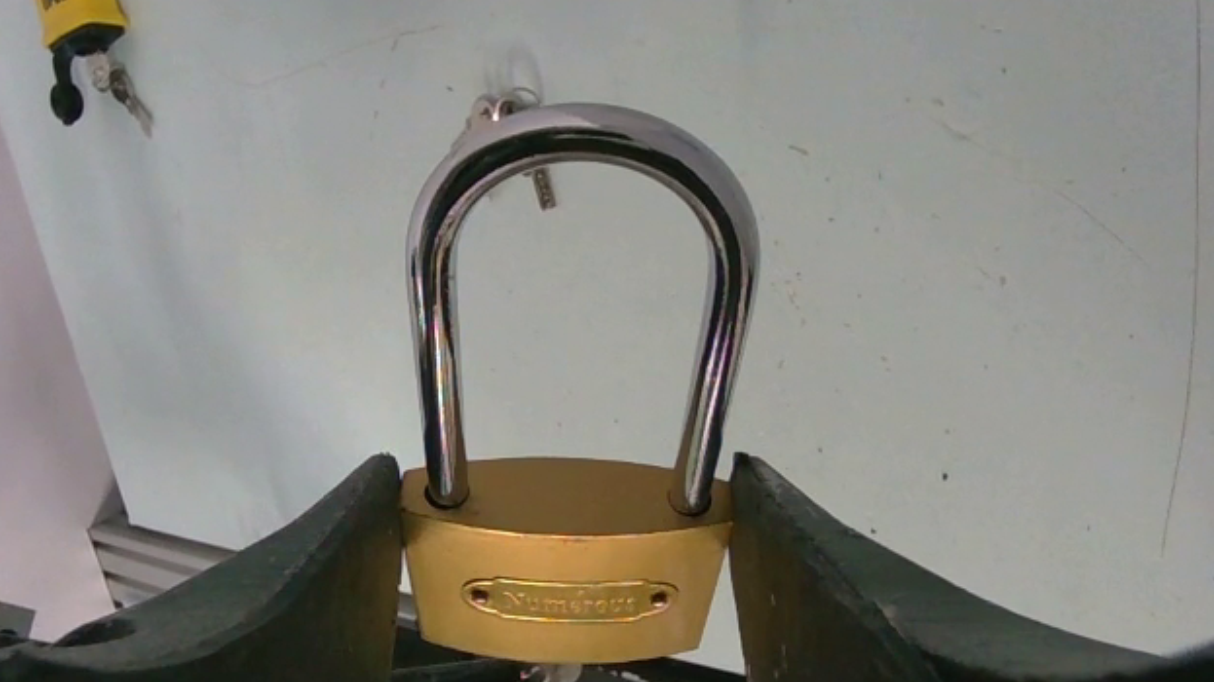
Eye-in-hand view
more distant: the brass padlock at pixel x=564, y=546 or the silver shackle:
The brass padlock
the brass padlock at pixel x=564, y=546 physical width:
0.049 m
